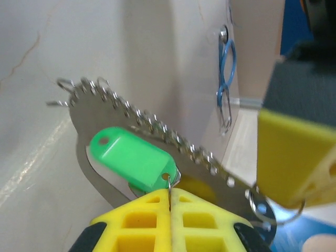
I need to line up with the green-headed key near (134, 160). How far sideways? (Unit: millimetres)
19 mm to the left.
Forward distance along the tool axis, fingertips to the green-headed key near (134, 160)? (Unit: millimetres)
19 mm.
